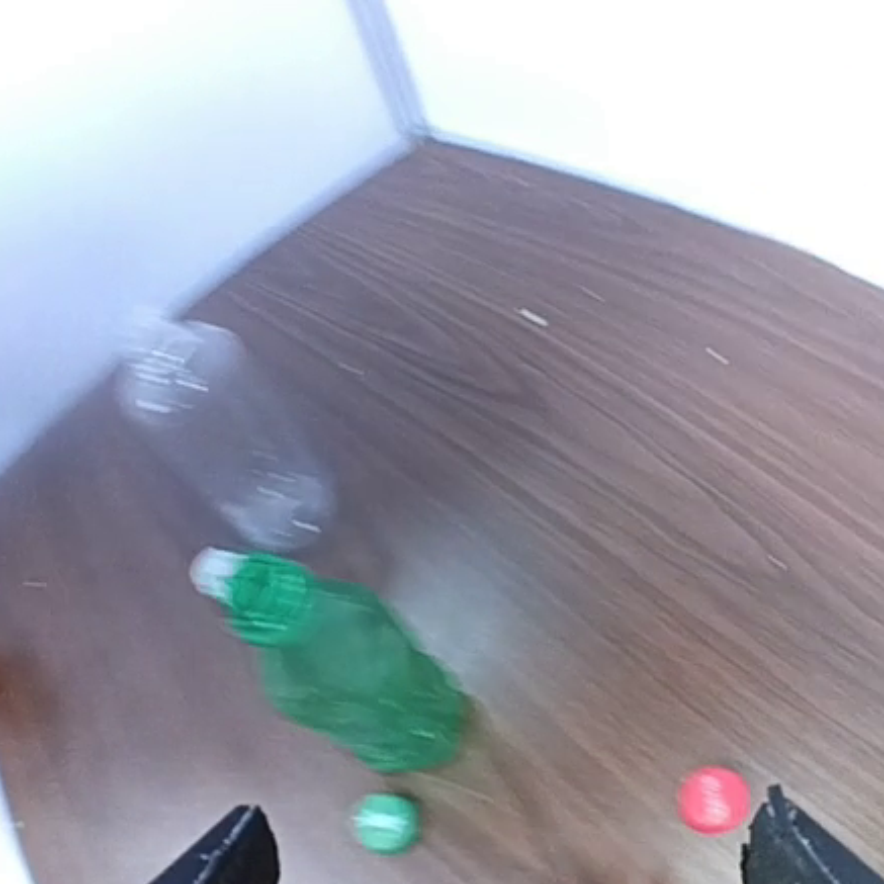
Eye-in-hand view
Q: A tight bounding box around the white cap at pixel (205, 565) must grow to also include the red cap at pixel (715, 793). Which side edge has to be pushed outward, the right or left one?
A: Right
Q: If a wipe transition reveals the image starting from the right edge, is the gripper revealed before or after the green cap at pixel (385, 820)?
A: Before
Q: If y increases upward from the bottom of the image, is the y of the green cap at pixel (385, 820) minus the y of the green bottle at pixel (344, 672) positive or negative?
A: Negative
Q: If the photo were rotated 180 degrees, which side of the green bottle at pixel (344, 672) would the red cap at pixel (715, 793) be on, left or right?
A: Left
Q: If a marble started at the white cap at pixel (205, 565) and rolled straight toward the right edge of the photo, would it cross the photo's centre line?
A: Yes
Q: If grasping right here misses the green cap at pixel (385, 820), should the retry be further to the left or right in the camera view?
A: Left
